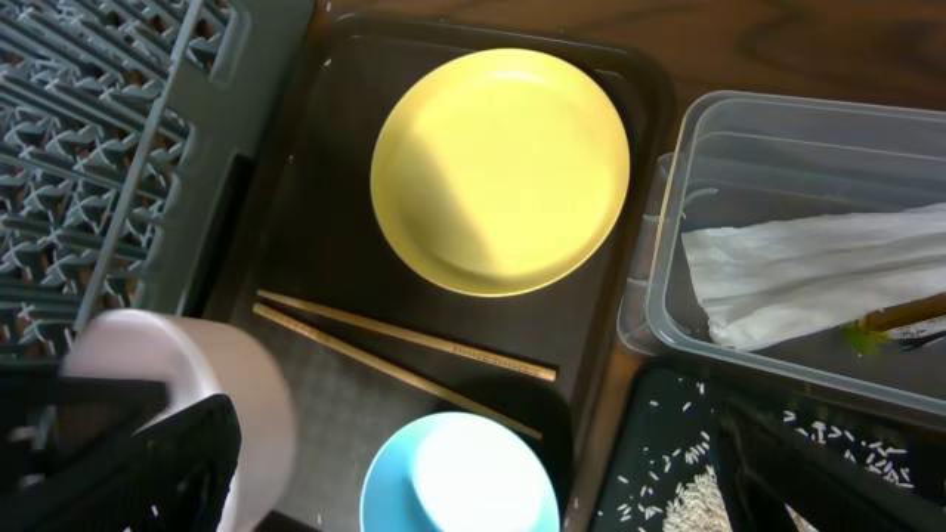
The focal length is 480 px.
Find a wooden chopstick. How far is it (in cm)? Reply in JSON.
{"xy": [494, 359], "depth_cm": 33.8}
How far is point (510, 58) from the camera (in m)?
0.362
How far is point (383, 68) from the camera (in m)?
0.401
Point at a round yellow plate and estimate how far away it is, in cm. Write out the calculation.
Pixel: (500, 163)
Edges: (371, 172), (628, 172)
Apparent size = 628 - 371 = 257 px
Real size ≈ 18.8 cm
Distance = focal length * real size / apparent size = 480 * 18.8 / 257 = 35.1 cm
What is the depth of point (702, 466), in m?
0.300
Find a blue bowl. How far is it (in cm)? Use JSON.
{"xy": [389, 472], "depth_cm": 31.1}
